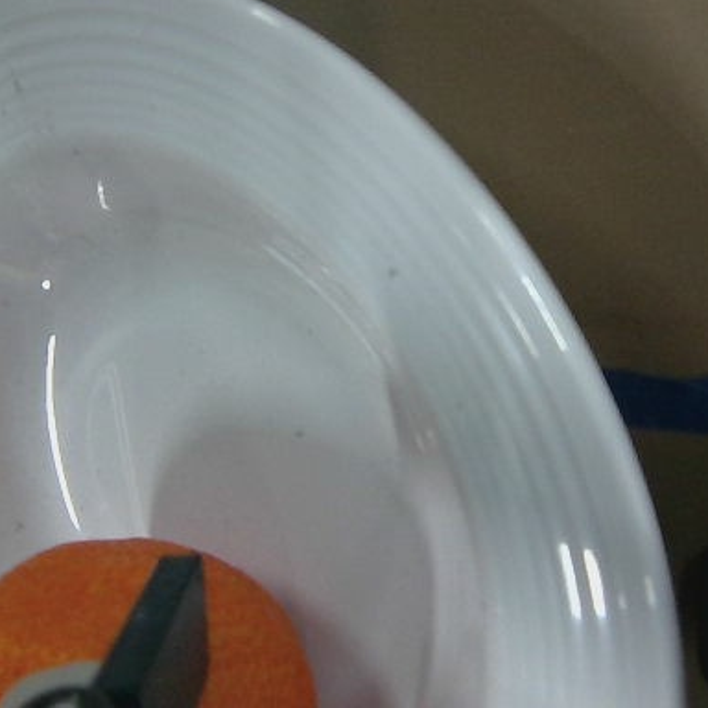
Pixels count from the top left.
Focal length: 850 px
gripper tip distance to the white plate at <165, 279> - 8.5 cm
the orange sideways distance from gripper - 7.1 cm to the left
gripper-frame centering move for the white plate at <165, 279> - 5.9 cm to the left, 5.3 cm up
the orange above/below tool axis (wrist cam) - 0.4 cm down
